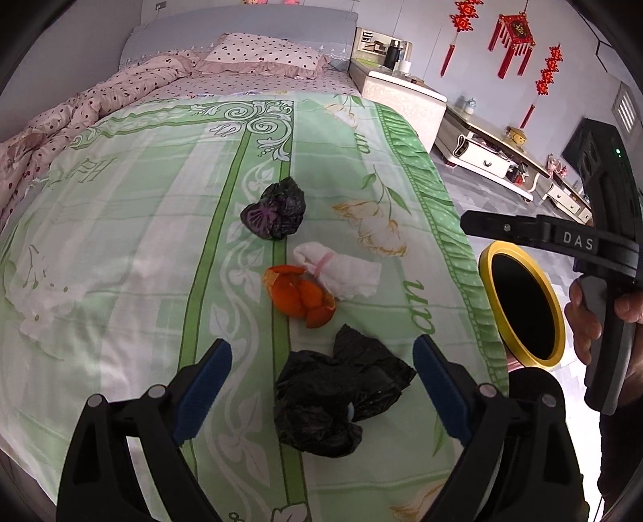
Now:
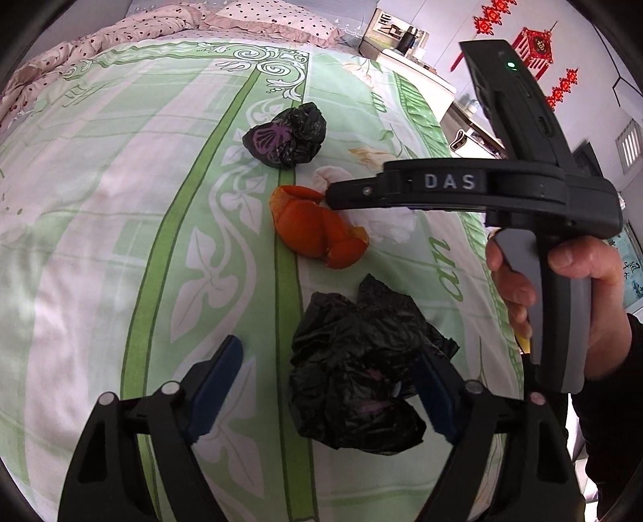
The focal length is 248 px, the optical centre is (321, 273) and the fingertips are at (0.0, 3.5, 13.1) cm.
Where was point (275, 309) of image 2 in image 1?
[272, 360]
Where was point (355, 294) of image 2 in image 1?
[333, 341]
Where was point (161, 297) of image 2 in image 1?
[195, 356]
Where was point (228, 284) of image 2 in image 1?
[240, 344]
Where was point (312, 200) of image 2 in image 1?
[293, 275]
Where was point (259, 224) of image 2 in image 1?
[259, 295]
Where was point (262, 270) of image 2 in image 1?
[262, 332]
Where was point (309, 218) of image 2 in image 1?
[290, 293]
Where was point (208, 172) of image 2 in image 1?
[217, 251]
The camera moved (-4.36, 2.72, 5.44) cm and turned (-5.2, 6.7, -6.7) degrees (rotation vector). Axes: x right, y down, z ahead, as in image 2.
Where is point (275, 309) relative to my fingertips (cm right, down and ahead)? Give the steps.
In image 1: (272, 360)
Lens distortion: too large to triangulate
Depth: about 13.9 cm
Right of the camera = (x - centre x) * depth / focal length = (275 - 321) * 13.9 / 248 = -2.6 cm
Down from the camera = (y - centre y) * depth / focal length = (309 - 273) * 13.9 / 248 = 2.0 cm
Offset = (right, down, depth) - fingertips = (-2.6, 2.0, 13.9) - (0.0, 3.5, 13.1) = (-2.6, -1.5, 0.8) cm
Between the fingers? maybe
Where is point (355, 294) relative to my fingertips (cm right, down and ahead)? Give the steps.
In image 1: (333, 341)
Lens distortion: small
Without the rotation = (333, 341) rotated by (5.2, -6.7, 6.7) degrees = (297, 317)
Parallax in x = 297 - 355 = -58 px
Pixels from centre = 297 - 321 = -24 px
Depth = (focal length * move right - pixels from centre * move ahead) / parallax = (248 * (-4.36) - (-24) * 5.44) / (-58) = (-1081.28 - (-130.56)) / (-58) = -950.72 / (-58) = 16.4 cm
Right of the camera = (x - centre x) * depth / focal length = (355 - 321) * 16.4 / 248 = 2.2 cm
Down from the camera = (y - centre y) * depth / focal length = (294 - 273) * 16.4 / 248 = 1.4 cm
Offset = (right, down, depth) - fingertips = (2.2, 1.4, 16.4) - (0.0, 3.5, 13.1) = (2.2, -2.1, 3.3) cm
Between the fingers? no
